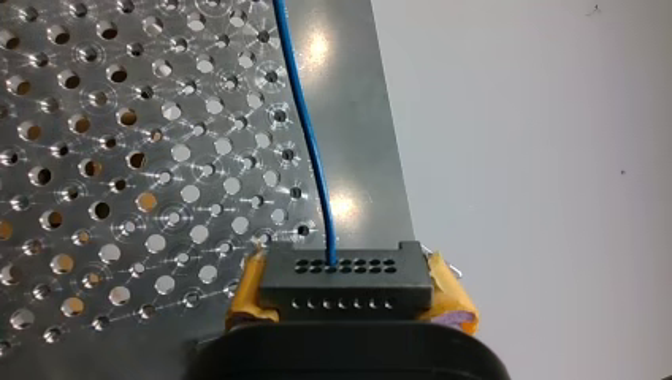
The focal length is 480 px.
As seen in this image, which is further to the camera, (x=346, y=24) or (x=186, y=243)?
(x=346, y=24)

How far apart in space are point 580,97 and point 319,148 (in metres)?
0.957

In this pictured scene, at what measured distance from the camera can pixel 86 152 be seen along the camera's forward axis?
217mm

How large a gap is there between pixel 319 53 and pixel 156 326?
0.158 m

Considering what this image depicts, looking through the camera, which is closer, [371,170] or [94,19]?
[94,19]

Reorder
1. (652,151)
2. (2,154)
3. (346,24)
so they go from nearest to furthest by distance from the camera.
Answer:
(2,154)
(346,24)
(652,151)

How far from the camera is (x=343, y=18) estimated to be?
25.3 centimetres

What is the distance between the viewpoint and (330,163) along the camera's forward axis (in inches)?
9.88

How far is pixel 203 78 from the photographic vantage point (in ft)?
0.758

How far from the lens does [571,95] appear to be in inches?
39.99

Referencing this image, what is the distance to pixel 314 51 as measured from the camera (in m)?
0.248

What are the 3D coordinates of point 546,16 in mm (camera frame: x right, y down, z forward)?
(431, -388, 994)

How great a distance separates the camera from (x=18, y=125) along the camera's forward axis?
0.684ft

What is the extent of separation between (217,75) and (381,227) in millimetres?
115

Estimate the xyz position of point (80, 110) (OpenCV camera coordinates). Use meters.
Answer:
(-0.116, -0.042, 0.216)

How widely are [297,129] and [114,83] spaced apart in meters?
0.087

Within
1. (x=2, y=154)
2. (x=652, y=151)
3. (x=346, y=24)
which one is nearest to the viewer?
(x=2, y=154)

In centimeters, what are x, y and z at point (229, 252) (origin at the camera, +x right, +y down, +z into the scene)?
(-5.4, 2.4, 23.5)

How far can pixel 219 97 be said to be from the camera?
234 millimetres

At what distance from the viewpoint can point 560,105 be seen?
3.303ft

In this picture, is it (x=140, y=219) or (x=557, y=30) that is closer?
(x=140, y=219)

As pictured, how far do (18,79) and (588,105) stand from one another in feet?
3.530

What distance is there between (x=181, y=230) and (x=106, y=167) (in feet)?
0.143
